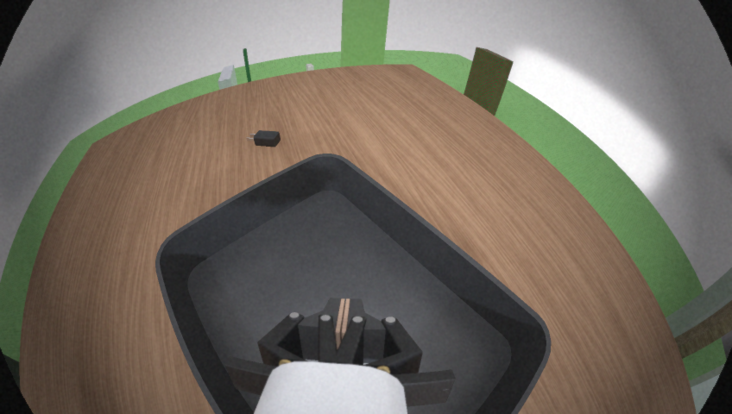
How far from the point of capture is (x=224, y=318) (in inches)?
7.65

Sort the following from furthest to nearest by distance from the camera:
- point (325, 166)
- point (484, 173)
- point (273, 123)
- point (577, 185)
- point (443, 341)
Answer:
point (577, 185) → point (273, 123) → point (484, 173) → point (325, 166) → point (443, 341)

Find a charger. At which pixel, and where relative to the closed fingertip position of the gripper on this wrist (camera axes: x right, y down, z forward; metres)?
(265,138), offset (-0.153, -0.174, 0.236)

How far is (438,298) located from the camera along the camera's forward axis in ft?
0.74

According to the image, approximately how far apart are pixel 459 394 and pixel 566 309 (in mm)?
181

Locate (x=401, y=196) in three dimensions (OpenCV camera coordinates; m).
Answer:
(0.048, -0.014, 0.322)

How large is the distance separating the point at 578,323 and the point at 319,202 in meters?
0.38

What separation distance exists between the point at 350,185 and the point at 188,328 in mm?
228

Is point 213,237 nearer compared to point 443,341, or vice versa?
point 443,341

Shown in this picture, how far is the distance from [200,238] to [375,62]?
251.2cm

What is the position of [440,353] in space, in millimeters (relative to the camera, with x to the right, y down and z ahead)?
(69, 135, 190)

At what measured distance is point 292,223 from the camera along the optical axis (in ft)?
0.91

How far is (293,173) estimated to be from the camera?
263 mm

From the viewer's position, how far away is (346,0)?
160.2 cm

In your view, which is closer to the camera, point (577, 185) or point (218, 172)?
point (218, 172)

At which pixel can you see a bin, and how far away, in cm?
(346, 254), 25.5 cm

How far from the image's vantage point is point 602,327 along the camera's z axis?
19.0 centimetres

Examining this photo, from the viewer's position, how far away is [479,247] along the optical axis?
274 mm

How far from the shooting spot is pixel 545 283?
0.788ft
